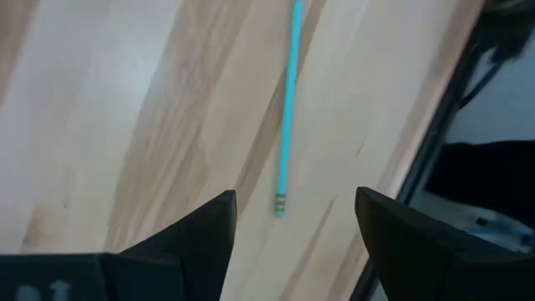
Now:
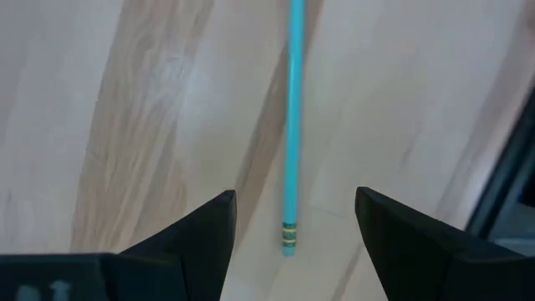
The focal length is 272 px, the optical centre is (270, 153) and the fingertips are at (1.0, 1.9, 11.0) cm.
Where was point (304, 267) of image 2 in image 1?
[289, 226]
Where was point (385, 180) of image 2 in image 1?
[345, 166]
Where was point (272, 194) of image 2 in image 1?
[270, 172]
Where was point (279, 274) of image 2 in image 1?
[272, 232]
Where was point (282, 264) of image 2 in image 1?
[274, 224]
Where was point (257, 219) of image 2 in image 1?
[258, 191]
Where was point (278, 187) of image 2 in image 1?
[274, 168]
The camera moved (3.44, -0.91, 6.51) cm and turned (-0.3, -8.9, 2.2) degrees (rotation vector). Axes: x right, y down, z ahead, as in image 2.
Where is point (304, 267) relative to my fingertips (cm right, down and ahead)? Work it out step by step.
Same point in image 1: (289, 226)
Lens distortion: small
Corrected for the turn = (289, 226) rotated by (0.3, 8.9, -2.2) degrees = (335, 225)
Disparity in y = 225 - 267 = -42 px
Pixels from centre = 225 - 153 = 72 px
Depth = (focal length * move down - pixels from centre * move ahead) / disparity = (272 * (-0.91) - 72 * 6.51) / (-42) = (-247.52 - 468.72) / (-42) = -716.24 / (-42) = 17.1 cm
Right of the camera = (x - centre x) * depth / focal length = (304 - 270) * 17.1 / 272 = 2.1 cm
Down from the camera = (y - centre y) * depth / focal length = (267 - 153) * 17.1 / 272 = 7.2 cm
From the fingertips = (right, down, depth) - fingertips = (2.1, 7.2, 17.1) - (1.0, 1.9, 11.0) = (1.1, 5.3, 6.1) cm
Would closing now pinch that exact spot? no
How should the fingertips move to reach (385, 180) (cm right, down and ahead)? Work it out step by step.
Same point in image 1: (345, 166)
Lens distortion: small
Corrected for the turn = (345, 166) rotated by (0.3, 8.9, -2.2) degrees = (393, 161)
Disparity in y = 161 - 180 = -19 px
Pixels from centre = 161 - 153 = 8 px
Depth = (focal length * move down - pixels from centre * move ahead) / disparity = (272 * (-0.91) - 8 * 6.51) / (-19) = (-247.52 - 52.08) / (-19) = -299.6 / (-19) = 15.8 cm
Right of the camera = (x - centre x) * depth / focal length = (385 - 270) * 15.8 / 272 = 6.7 cm
Down from the camera = (y - centre y) * depth / focal length = (180 - 153) * 15.8 / 272 = 1.6 cm
From the fingertips = (right, down, depth) - fingertips = (6.7, 1.6, 15.8) - (1.0, 1.9, 11.0) = (5.7, -0.3, 4.8) cm
Would closing now pinch that exact spot? no
